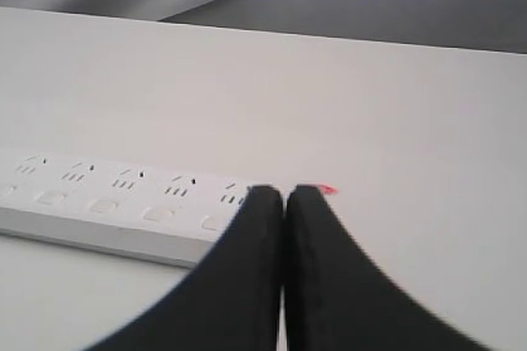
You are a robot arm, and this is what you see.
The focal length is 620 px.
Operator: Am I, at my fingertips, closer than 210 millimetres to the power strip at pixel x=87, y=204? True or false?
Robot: false
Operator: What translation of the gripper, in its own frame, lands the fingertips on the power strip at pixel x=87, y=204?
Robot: left by 126 millimetres, then down by 148 millimetres, then forward by 269 millimetres
